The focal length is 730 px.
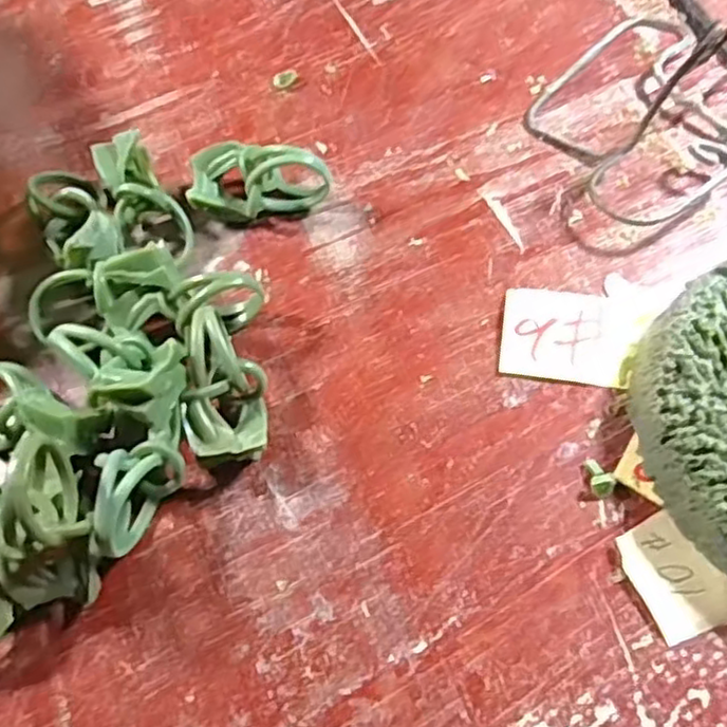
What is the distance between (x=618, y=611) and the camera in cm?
19.0

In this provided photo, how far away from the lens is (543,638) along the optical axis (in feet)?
0.614

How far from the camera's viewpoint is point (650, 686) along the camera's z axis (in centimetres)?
18.1

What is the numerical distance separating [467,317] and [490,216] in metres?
0.041

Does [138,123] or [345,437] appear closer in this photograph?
[345,437]

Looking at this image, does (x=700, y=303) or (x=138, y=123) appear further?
(x=138, y=123)

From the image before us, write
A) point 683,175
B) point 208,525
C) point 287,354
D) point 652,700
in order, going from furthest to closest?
point 683,175
point 287,354
point 208,525
point 652,700

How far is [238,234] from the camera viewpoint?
24.9 centimetres

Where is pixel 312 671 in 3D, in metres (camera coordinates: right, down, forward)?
(-0.013, 0.078, 0.186)

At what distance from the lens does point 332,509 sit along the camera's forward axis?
204 millimetres

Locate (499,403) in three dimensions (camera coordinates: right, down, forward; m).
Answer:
(0.041, 0.012, 0.217)

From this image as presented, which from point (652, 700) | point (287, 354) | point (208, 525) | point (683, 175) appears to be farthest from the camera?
point (683, 175)

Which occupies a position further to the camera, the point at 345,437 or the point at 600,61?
the point at 600,61

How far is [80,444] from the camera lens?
19.8 cm

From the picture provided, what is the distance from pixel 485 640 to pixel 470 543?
0.98 inches

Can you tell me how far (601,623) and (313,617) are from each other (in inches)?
2.95

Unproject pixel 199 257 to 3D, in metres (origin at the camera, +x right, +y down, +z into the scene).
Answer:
(-0.055, -0.036, 0.245)

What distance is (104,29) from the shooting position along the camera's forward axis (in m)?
0.297

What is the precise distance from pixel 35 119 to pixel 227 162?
0.293 ft

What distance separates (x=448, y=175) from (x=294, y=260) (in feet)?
0.208

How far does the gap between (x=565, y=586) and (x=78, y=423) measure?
0.452ft

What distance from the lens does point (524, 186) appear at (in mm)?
253

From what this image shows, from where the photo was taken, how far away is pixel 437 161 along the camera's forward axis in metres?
0.260
